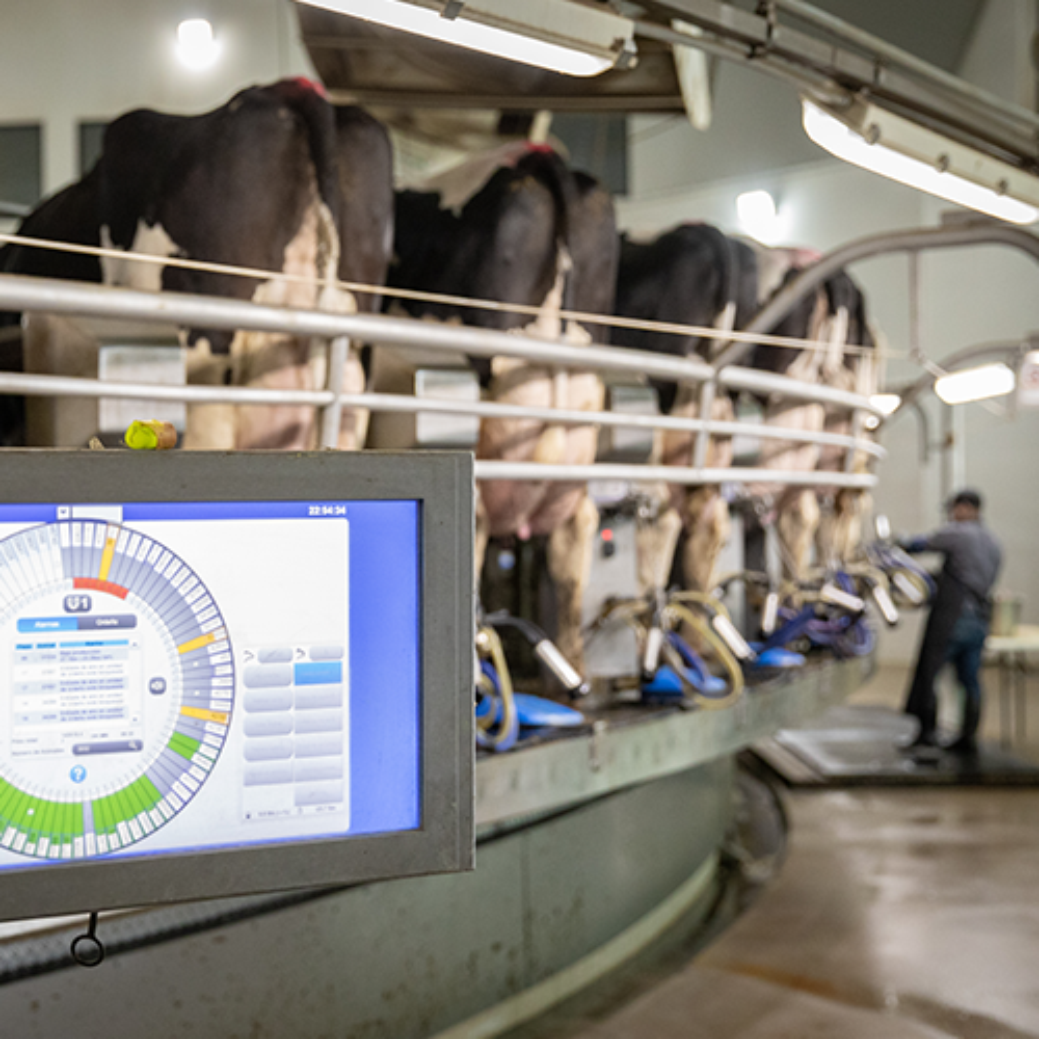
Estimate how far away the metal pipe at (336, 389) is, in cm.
226.8
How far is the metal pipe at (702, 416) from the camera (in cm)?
318.8
